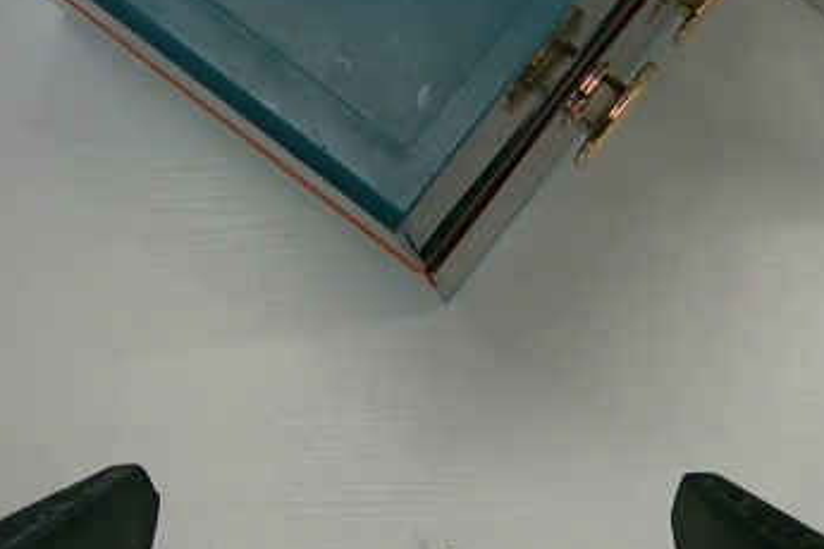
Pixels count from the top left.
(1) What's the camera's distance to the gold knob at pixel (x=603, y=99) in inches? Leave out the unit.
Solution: 11.7
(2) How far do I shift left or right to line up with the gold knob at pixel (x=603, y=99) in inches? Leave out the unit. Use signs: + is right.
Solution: 2.1
